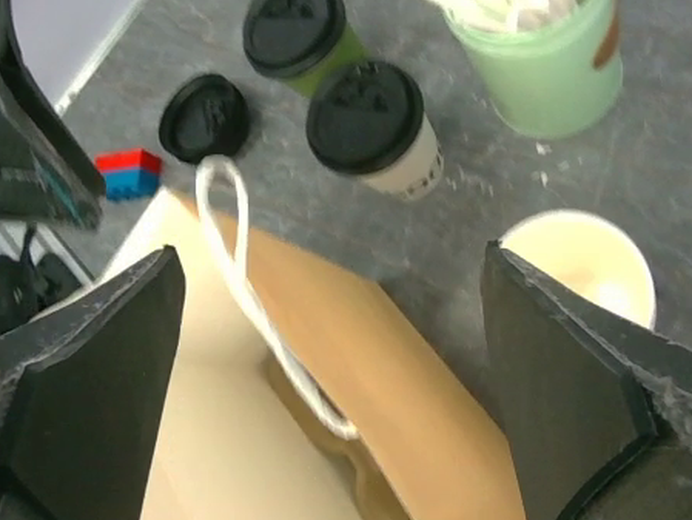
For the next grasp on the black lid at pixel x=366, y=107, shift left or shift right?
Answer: right
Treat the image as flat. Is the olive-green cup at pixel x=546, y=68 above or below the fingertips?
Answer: above
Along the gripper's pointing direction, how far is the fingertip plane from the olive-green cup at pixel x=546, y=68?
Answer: roughly 0.251 m
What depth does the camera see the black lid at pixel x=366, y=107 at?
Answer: roughly 0.477 m
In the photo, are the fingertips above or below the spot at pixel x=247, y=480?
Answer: above
